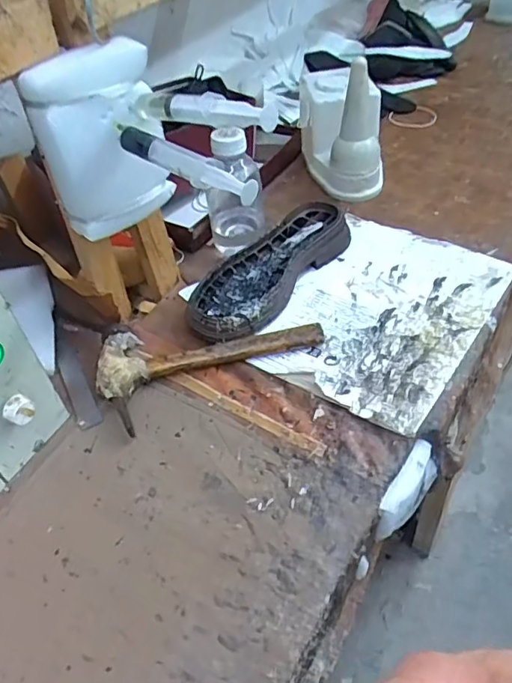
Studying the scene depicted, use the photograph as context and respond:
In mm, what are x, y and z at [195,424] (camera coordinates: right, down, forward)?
(-59, 81, 529)

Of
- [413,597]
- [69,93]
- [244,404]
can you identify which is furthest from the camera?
[413,597]

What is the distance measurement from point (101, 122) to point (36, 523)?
349 mm

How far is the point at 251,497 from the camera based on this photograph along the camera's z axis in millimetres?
467

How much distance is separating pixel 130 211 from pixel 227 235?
0.200 meters

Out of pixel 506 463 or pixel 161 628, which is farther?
pixel 506 463

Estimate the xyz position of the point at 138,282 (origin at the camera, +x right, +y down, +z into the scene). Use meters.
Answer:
(-0.142, -0.071, 0.650)

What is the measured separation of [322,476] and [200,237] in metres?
0.385

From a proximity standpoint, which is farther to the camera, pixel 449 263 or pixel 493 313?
pixel 449 263

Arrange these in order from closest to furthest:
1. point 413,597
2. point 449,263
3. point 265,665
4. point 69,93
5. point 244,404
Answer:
1. point 265,665
2. point 69,93
3. point 244,404
4. point 449,263
5. point 413,597

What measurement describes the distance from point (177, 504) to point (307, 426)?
14.0cm

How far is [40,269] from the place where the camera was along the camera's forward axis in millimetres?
623

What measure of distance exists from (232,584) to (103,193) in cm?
34.8

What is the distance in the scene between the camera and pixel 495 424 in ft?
4.098

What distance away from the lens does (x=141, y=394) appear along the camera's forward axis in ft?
1.844

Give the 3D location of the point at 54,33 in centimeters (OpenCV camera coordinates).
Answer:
(-15.6, -23.8, 41.6)

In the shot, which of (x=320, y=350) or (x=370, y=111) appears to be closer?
(x=320, y=350)

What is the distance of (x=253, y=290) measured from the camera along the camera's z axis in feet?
2.042

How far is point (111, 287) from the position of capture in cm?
58.6

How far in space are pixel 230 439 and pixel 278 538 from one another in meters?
0.109

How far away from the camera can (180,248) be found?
0.728 metres

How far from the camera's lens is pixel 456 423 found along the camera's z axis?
56.6 centimetres

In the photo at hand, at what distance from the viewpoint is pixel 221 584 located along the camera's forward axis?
42.0 cm
